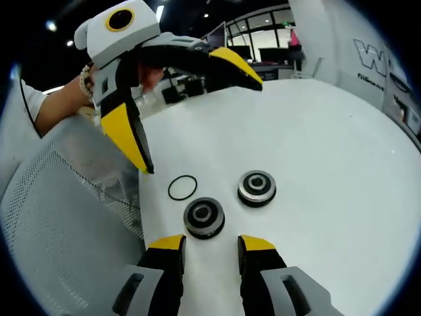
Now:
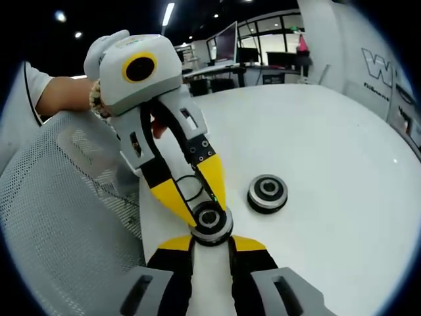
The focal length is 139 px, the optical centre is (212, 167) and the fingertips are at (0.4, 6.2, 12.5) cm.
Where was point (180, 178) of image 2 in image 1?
[176, 179]
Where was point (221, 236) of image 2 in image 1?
[215, 230]
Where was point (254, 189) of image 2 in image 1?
[243, 184]
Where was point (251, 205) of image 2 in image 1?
[241, 200]
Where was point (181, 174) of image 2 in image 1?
[178, 175]
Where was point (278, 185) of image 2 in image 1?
[266, 180]
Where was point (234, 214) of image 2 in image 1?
[225, 208]
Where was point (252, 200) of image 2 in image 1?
[241, 195]
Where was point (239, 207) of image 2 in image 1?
[229, 202]
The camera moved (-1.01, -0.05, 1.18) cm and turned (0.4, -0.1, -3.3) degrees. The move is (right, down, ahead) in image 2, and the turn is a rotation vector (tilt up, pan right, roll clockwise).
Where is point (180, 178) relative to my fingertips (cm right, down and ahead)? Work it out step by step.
Match in image 1: (176, 179)
Lens distortion: small
With the camera's turn undone = (176, 179) rotated by (-0.4, 0.1, 3.3) degrees = (176, 178)
Disparity in x = 176 - 180 = -4 px, too small to triangulate
Depth by eye: about 18.9 cm
Right of the camera = (x - centre x) * depth / focal length = (180 - 212) * 18.9 / 139 = -4.4 cm
Down from the camera = (y - centre y) * depth / focal length = (178 - 167) * 18.9 / 139 = 1.5 cm
From the fingertips = (right, down, depth) - fingertips = (-4.4, 1.5, 18.9) - (0.4, 6.2, 12.5) = (-4.8, -4.7, 6.4) cm
Would the fingertips close on that exact spot? no
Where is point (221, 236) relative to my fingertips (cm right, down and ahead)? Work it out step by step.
Match in image 1: (215, 230)
Lens distortion: too large to triangulate
Depth by eye: about 10.9 cm
Right of the camera: about 0.8 cm
Down from the camera: about 6.0 cm
From the fingertips = (right, down, depth) - fingertips = (0.8, 6.0, 10.9) - (0.4, 6.2, 12.5) = (0.4, -0.2, -1.6) cm
Would the fingertips close on that exact spot? yes
